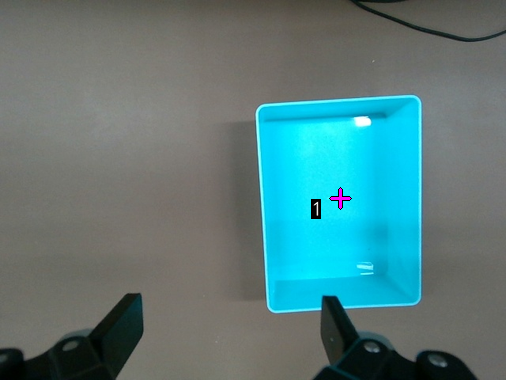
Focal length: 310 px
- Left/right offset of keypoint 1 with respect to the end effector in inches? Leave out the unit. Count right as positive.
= +6.7
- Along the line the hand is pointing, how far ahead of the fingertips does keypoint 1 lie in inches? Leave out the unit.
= 15.2
